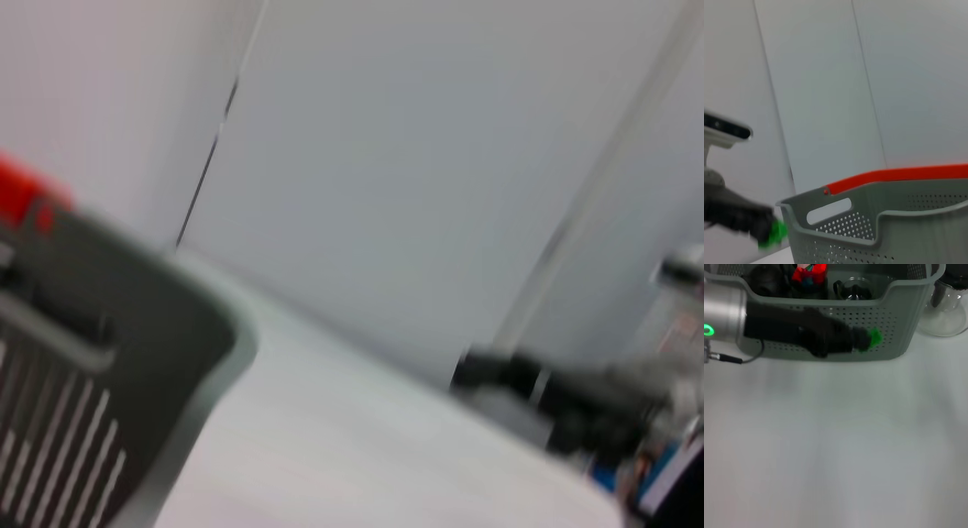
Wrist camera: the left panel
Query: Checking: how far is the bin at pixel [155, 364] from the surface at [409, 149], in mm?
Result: 487 mm
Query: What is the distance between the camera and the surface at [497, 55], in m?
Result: 0.696 m
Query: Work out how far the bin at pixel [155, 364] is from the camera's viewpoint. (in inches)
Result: 12.3 in
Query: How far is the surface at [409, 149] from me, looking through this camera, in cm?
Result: 73.7 cm
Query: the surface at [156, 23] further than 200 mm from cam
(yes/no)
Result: Yes
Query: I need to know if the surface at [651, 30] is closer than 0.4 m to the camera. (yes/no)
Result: No
